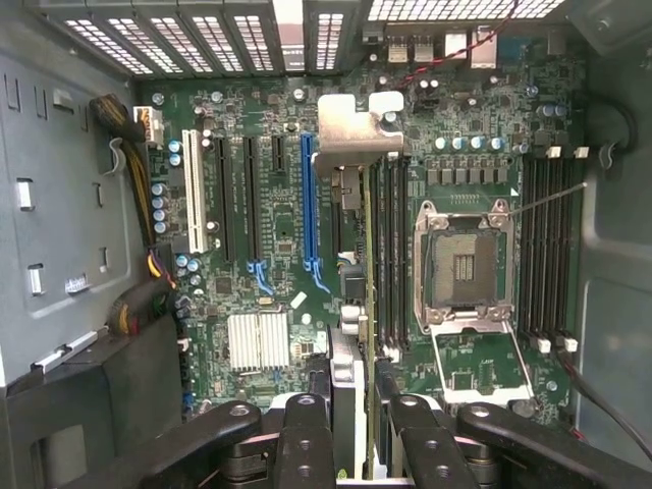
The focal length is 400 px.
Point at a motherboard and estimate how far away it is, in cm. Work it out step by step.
Position in the image: (266, 236)
Opposite edges: (157, 223), (577, 232)
Apparent size = √((577 - 157)² + (232 - 223)²) = 420 px
True size ≈ 31.5 cm
Depth = focal length · true size / apparent size = 400 · 31.5 / 420 = 30.0 cm
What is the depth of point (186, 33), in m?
0.207
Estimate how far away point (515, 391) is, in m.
0.271
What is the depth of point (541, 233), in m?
0.302
